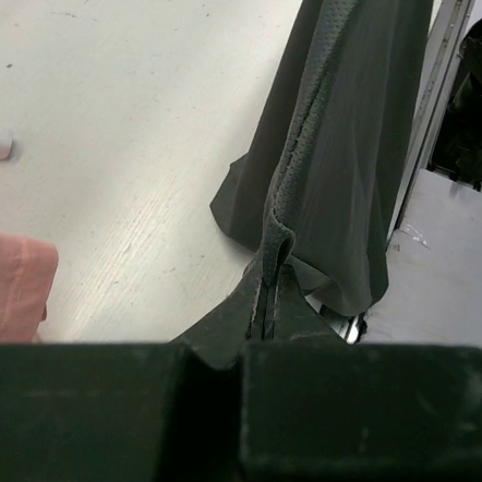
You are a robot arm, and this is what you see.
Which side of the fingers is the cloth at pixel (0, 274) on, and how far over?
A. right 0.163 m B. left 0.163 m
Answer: B
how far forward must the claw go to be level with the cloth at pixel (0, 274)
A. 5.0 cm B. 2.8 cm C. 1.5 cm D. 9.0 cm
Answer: A
